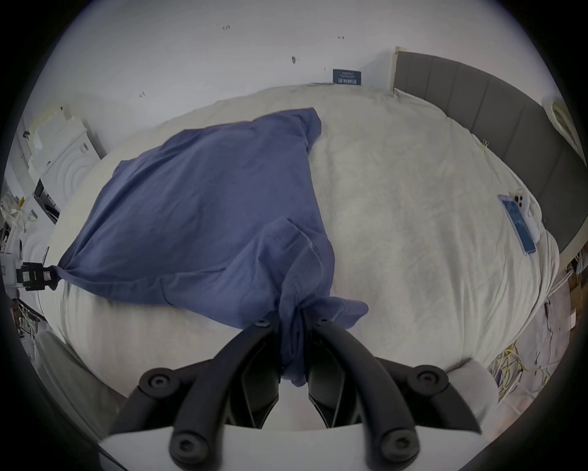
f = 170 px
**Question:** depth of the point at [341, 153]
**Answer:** 26.2 cm

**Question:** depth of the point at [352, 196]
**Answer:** 21.0 cm

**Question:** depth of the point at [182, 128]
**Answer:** 46.9 cm

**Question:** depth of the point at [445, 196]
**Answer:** 20.2 cm

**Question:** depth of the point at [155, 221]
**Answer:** 20.3 cm

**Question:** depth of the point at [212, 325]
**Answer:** 15.0 cm

